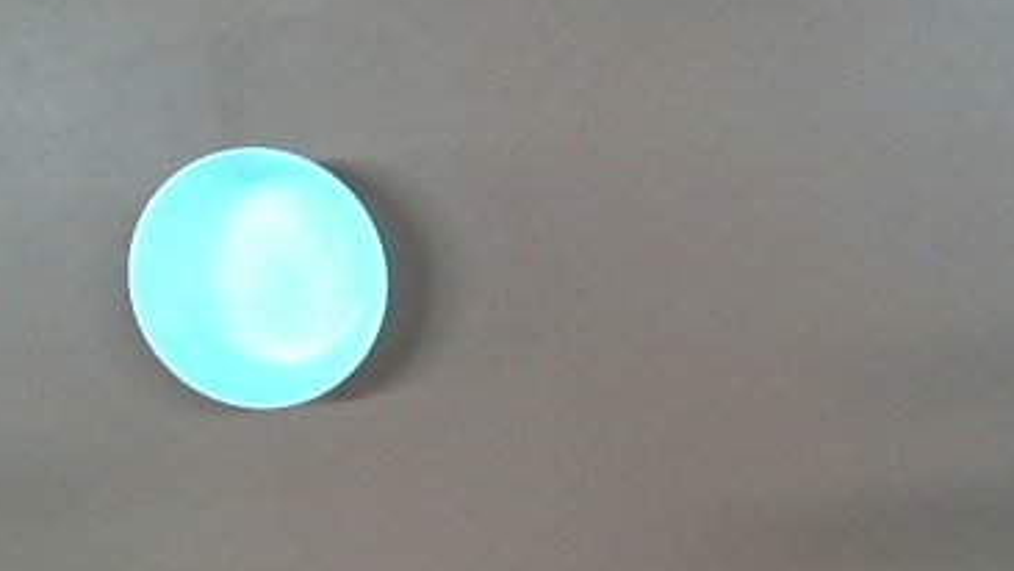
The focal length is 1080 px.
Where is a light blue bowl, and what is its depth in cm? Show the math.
Pixel: (253, 253)
Edge pixels: (164, 185), (350, 371)
Span in the image = √((350 − 164)² + (371 − 185)²) = 263 px
Physical span ≈ 12.2 cm
Depth = focal length × physical span / span in the image = 1080 × 12.2 / 263 = 50.1 cm
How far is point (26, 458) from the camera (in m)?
0.558
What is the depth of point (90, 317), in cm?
54.2
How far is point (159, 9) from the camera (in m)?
0.510
